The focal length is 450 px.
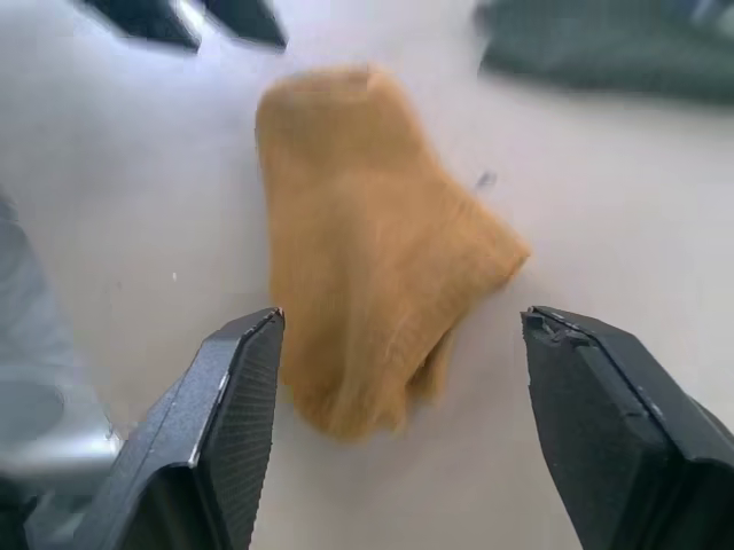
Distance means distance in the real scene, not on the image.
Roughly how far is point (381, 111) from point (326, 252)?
0.074 metres

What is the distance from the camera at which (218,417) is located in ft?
0.206

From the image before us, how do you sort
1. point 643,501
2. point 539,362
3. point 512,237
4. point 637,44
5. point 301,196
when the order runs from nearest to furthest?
point 643,501 < point 539,362 < point 512,237 < point 301,196 < point 637,44

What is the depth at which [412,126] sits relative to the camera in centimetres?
19.3

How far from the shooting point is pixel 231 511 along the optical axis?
0.064 metres

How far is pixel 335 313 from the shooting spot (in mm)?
142

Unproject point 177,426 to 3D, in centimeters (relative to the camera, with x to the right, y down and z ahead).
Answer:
(-2.5, 2.1, 6.2)

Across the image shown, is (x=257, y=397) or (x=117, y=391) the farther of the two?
(x=117, y=391)

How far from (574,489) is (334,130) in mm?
162

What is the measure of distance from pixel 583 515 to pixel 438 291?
0.250 feet

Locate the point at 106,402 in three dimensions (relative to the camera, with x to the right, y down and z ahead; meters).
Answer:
(-0.092, 0.047, 0.162)

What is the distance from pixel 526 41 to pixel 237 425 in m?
0.263

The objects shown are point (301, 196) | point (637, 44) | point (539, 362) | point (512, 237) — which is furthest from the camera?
point (637, 44)

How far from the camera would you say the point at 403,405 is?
12.5 centimetres

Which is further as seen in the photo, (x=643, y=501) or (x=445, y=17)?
(x=445, y=17)

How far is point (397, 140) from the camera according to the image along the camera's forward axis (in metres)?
0.190

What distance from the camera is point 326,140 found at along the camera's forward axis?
0.637 ft

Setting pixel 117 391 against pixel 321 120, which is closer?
pixel 117 391

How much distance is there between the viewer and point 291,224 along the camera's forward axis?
178 mm

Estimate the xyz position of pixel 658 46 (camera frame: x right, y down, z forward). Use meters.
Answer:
(0.153, -0.116, 0.228)

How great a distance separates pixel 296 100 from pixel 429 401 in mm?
144

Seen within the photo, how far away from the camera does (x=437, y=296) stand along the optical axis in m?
0.137

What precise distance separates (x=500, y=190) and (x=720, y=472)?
6.29 inches
